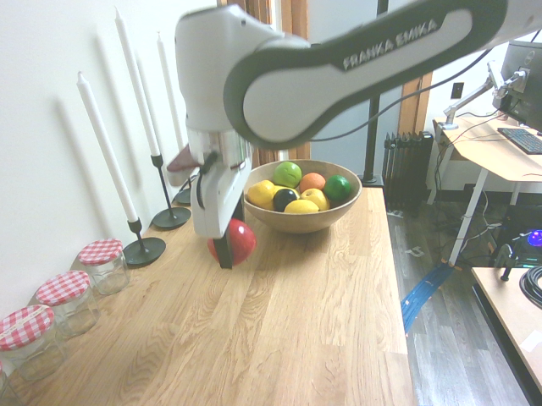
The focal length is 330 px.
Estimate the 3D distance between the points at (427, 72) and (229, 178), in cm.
26.6
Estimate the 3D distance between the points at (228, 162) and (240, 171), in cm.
7.5
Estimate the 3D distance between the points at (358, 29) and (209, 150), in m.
0.221
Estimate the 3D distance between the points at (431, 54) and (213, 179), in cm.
25.9
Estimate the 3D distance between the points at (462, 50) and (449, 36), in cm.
1.8
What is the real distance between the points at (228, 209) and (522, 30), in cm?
36.9
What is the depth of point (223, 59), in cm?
37.0
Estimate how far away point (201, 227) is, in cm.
41.9
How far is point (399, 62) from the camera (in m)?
0.292
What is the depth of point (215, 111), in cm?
39.9
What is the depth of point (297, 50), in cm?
29.1
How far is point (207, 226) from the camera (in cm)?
41.7
